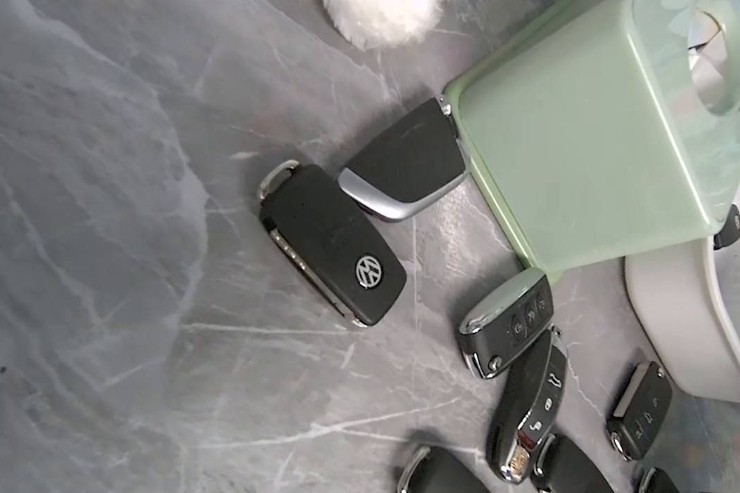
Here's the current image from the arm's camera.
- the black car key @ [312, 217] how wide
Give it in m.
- 0.033 meters
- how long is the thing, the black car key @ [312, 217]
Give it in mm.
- 68 millimeters
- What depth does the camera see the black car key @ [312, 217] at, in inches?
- 7.0 inches
